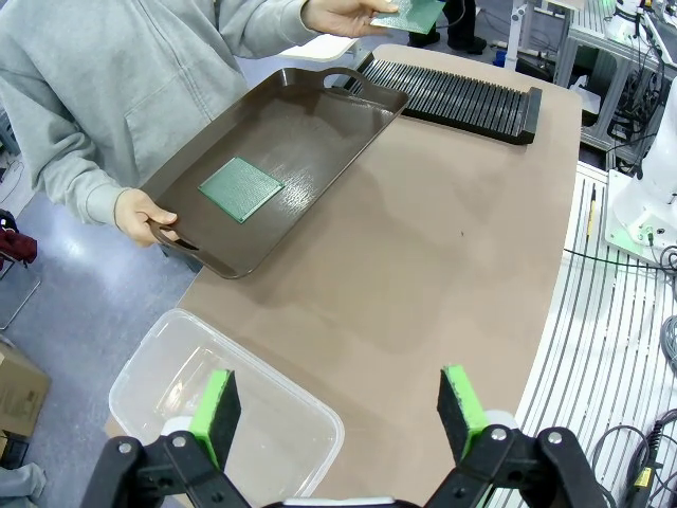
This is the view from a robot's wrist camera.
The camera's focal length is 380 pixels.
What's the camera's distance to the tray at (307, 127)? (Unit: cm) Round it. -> I'd estimate 61 centimeters.
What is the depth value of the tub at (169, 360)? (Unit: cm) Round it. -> Approximately 56 centimeters.
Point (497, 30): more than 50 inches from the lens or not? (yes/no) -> yes
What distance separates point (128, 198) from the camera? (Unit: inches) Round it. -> About 20 inches from the camera.
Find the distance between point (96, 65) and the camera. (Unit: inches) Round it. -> 19 inches or so.
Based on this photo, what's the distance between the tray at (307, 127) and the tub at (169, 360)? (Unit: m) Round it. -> 0.44 meters
